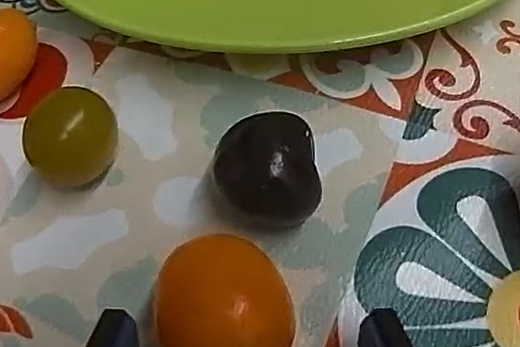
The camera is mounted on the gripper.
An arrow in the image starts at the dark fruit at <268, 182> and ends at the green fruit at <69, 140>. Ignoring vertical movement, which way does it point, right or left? left
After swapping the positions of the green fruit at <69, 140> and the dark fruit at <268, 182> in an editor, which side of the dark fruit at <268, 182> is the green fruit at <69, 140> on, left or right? right
